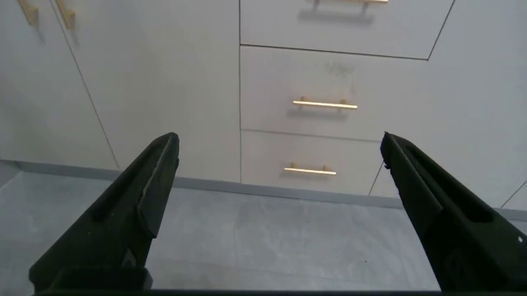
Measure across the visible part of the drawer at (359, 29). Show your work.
Physical size ~ 38.9 cm
Edge pixels: (240, 29), (440, 29)
Size in the image = 440 - 240 = 200 px
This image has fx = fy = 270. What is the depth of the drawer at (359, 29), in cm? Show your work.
Distance from the camera = focal length * physical size / size in the image = 270 * 38.9 / 200 = 52.5 cm
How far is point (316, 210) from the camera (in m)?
0.88
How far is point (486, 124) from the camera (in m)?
0.63
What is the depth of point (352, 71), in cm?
57.4
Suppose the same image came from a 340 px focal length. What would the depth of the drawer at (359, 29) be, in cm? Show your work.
Distance from the camera = focal length * physical size / size in the image = 340 * 38.9 / 200 = 66.1 cm
